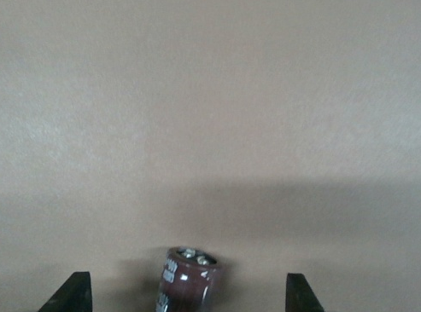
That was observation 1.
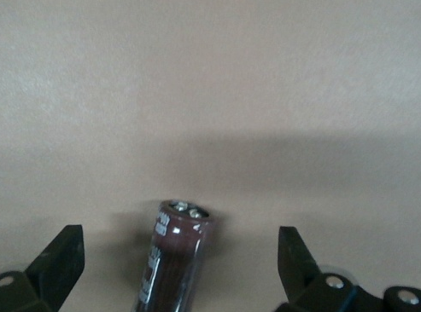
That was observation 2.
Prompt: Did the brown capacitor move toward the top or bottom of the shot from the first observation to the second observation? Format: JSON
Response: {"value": "top"}

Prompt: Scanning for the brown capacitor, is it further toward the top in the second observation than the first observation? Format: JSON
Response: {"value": "yes"}

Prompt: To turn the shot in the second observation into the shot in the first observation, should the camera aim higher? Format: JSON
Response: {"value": "yes"}

